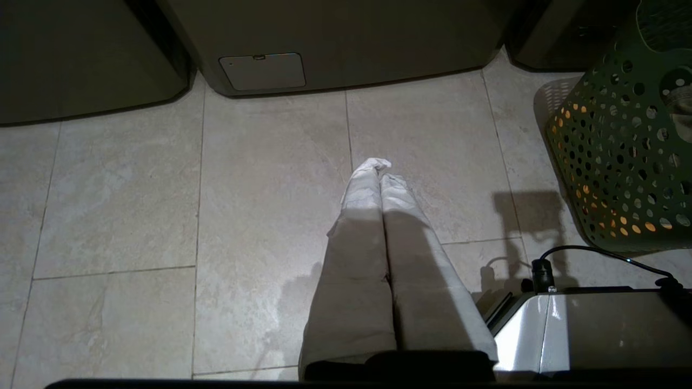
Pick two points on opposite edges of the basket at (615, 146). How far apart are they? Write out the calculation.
Actual size: about 36.5 cm
Endpoints: (615, 40), (615, 253)
Size in the image = 253 - 40 = 213 px
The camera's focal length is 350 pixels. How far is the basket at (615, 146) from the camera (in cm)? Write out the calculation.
Distance = focal length * actual size / size in the image = 350 * 36.5 / 213 = 60.0 cm
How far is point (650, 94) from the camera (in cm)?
48.5
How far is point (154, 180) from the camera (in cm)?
73.7
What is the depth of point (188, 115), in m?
0.778
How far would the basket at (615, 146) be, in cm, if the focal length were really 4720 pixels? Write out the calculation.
Distance = focal length * actual size / size in the image = 4720 * 36.5 / 213 = 808.8 cm
